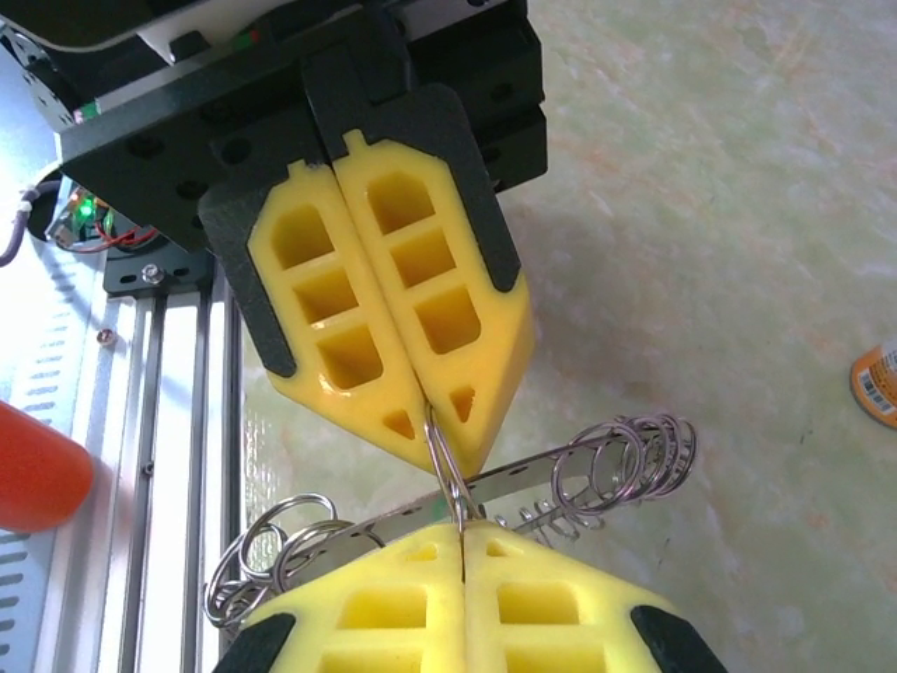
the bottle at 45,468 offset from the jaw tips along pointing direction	15 centimetres.
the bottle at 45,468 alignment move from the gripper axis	Left 20 centimetres / down 10 centimetres.
